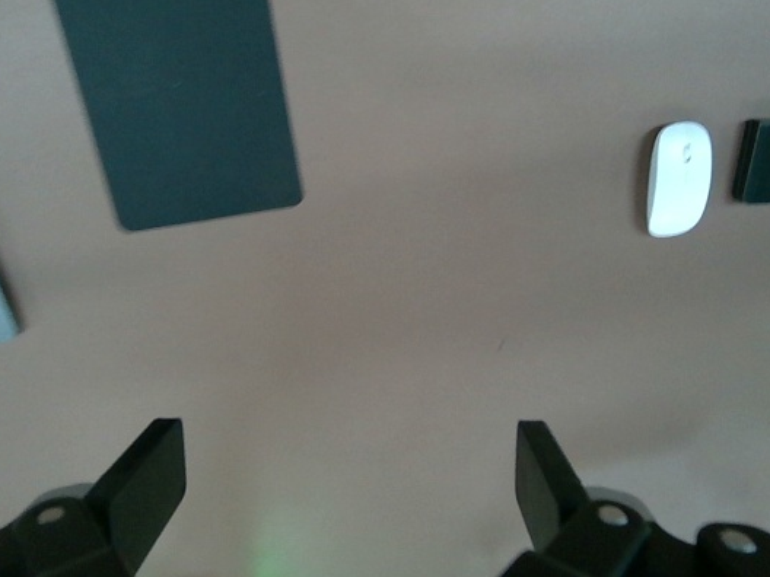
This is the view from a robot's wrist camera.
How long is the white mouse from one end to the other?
11.1 centimetres
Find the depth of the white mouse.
52.6 centimetres
